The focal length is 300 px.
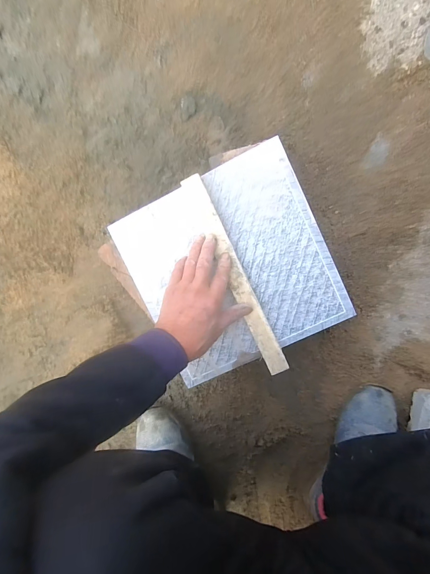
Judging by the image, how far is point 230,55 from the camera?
52.6 centimetres

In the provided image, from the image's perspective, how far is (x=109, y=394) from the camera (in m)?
0.313

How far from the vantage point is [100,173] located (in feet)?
1.888

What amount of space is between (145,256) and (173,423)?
30.9 centimetres

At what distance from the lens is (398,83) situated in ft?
1.634

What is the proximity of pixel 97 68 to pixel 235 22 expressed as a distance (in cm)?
24.2

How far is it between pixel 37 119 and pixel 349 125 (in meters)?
0.543

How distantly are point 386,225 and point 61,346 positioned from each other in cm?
63.9

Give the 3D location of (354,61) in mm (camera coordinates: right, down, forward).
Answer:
(229, -363, 507)

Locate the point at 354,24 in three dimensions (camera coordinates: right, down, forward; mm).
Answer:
(225, -413, 502)

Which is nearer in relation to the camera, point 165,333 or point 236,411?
point 165,333

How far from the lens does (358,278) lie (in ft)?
1.724

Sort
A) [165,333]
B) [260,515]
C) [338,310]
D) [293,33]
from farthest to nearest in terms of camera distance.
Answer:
1. [260,515]
2. [293,33]
3. [338,310]
4. [165,333]

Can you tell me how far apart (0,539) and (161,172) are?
52.1 cm

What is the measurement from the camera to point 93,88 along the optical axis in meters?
0.568

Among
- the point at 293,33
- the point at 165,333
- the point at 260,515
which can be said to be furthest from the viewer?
the point at 260,515

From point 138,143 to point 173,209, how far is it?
0.536ft

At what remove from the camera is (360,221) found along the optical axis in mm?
518

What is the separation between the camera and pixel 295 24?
20.28 inches

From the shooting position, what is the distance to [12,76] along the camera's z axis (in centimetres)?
58.3

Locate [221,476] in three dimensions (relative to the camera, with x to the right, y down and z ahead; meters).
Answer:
(0.015, 0.383, 0.577)

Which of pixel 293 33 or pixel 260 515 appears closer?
pixel 293 33

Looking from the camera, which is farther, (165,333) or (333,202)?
(333,202)
